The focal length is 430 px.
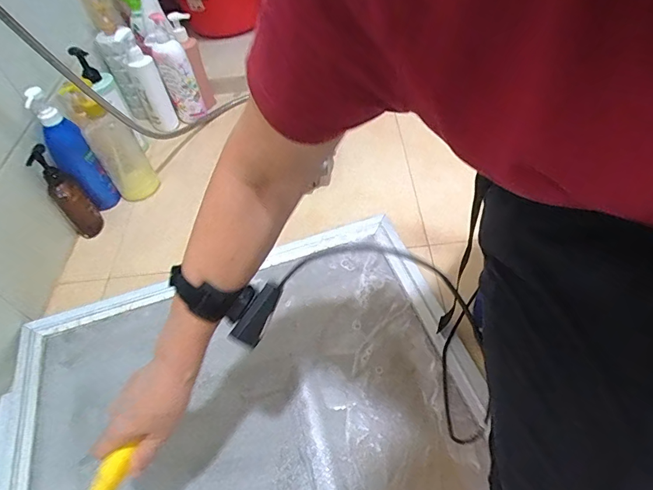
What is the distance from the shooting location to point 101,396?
0.63 meters

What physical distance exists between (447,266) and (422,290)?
0.07 meters

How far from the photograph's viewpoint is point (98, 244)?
0.85 metres

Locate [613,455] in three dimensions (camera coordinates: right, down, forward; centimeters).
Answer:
(19.1, 14.0, 28.9)

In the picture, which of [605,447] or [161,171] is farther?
[161,171]

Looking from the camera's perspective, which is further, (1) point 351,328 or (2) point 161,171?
(2) point 161,171

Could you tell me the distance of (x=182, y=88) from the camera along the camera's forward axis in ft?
3.23

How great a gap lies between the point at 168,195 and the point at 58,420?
18.80 inches

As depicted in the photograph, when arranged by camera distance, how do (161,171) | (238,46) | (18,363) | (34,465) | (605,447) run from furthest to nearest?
(238,46), (161,171), (18,363), (34,465), (605,447)

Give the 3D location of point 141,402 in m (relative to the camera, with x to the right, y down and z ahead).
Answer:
(-0.184, 0.157, 0.433)

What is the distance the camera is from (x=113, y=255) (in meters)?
0.82

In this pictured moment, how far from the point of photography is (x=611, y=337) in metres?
0.32

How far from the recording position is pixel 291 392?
0.62 m

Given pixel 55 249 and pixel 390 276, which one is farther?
pixel 55 249

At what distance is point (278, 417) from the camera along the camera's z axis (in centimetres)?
59.9

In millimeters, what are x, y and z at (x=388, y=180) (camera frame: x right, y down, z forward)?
(124, -129, 872)

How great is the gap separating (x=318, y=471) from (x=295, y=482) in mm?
31

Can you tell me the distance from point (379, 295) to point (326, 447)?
24.5 cm

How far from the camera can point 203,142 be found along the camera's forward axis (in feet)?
3.38

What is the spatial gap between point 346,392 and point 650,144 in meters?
0.49

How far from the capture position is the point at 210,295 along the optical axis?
1.357 feet

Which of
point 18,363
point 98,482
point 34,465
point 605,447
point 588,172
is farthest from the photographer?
point 18,363

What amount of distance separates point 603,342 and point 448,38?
0.25 m
